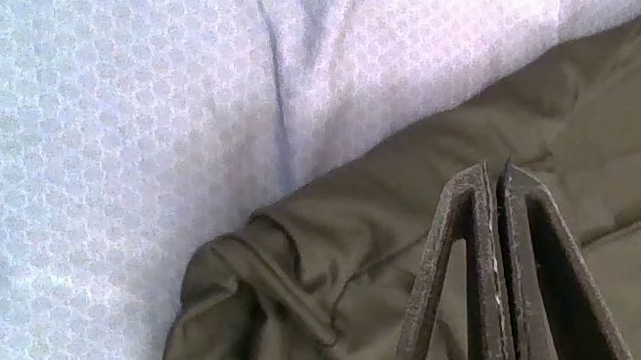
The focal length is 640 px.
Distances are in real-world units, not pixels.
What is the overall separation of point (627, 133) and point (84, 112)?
0.979 ft

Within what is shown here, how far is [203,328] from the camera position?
26.7 centimetres

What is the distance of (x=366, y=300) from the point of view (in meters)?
0.283

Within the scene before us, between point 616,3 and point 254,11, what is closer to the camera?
point 254,11

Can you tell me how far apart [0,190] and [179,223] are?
0.064m

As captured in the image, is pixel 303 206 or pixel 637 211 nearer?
pixel 303 206

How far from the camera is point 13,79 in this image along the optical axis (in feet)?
0.818

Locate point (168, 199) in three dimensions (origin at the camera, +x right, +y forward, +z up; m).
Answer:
(-0.060, 0.275, -0.008)

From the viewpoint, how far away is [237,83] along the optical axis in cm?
28.2

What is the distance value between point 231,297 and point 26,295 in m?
0.075

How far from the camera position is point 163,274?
11.02 inches

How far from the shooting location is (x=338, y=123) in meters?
0.303

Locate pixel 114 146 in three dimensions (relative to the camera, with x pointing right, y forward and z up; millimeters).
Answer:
(-78, 264, 13)

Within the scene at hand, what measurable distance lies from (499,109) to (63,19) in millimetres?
193

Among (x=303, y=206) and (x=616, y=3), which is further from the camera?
(x=616, y=3)

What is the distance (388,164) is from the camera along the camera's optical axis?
288 mm

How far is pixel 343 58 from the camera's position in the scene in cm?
29.9

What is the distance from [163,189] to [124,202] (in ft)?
0.051

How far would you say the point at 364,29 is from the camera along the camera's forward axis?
0.989 ft

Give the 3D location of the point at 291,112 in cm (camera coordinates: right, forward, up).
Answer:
(-1.2, 29.3, 3.0)

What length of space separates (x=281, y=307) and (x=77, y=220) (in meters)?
0.085
